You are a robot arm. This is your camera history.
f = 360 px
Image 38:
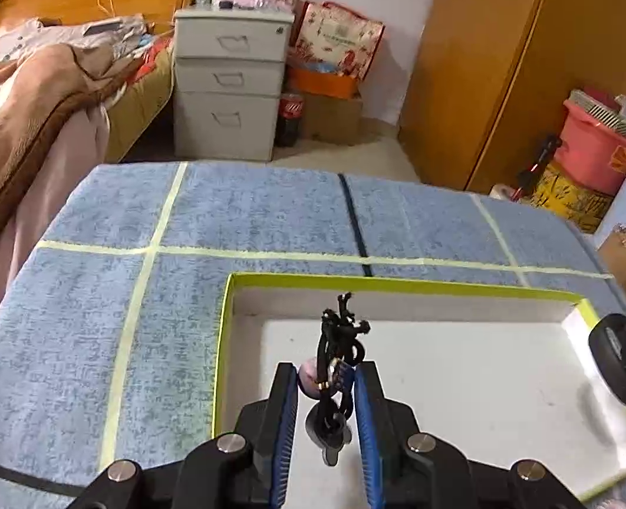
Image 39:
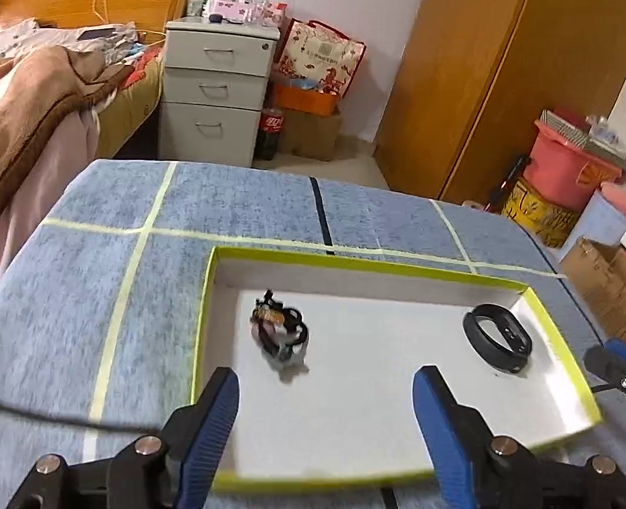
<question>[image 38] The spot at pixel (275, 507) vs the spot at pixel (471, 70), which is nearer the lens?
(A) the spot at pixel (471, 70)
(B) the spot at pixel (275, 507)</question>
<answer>B</answer>
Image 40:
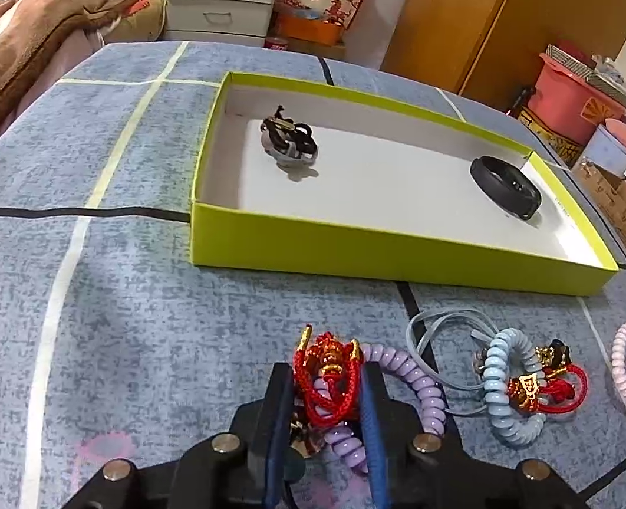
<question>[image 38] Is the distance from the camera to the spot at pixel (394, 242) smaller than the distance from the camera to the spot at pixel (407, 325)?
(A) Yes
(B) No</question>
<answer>B</answer>
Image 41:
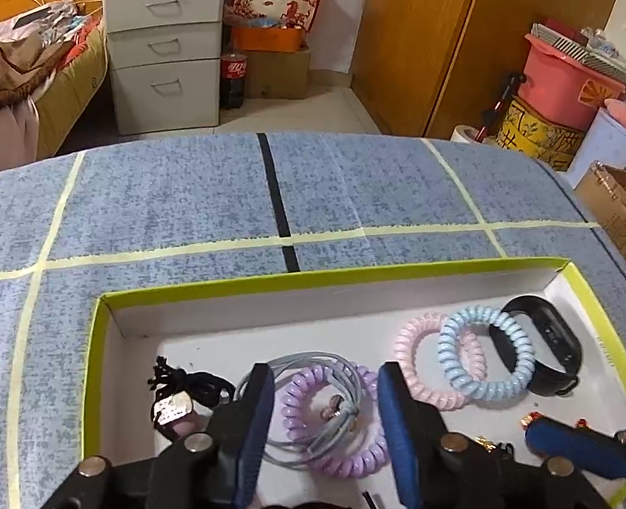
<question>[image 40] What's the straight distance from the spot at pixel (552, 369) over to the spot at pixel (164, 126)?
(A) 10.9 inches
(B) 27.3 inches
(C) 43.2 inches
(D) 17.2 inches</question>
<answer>A</answer>
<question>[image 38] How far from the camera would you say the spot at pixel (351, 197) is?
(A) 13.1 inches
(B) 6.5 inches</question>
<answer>A</answer>
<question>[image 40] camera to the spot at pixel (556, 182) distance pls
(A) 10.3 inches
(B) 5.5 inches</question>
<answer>A</answer>
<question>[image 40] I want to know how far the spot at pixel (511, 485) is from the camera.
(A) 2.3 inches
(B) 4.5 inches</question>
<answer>A</answer>
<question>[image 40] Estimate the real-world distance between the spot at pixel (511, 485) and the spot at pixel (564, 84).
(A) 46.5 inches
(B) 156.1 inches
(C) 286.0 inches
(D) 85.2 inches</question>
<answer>A</answer>
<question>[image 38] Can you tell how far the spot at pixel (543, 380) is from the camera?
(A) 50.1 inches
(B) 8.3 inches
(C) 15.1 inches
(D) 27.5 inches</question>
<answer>B</answer>
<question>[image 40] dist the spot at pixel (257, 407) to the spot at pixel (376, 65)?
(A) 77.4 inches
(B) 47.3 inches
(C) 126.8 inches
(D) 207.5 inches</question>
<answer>A</answer>
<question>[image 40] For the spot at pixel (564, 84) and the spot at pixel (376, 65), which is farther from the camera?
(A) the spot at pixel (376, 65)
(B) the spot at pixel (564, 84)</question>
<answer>A</answer>
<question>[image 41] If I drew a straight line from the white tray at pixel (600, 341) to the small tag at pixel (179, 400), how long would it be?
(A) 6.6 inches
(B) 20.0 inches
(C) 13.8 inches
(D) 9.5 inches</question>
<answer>D</answer>
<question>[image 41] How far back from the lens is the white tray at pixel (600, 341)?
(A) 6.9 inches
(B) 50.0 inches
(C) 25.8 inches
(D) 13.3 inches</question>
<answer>A</answer>
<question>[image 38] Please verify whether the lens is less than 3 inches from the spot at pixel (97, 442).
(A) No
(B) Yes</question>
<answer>A</answer>
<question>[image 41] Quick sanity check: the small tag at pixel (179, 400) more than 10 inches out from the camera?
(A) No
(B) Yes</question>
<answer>A</answer>
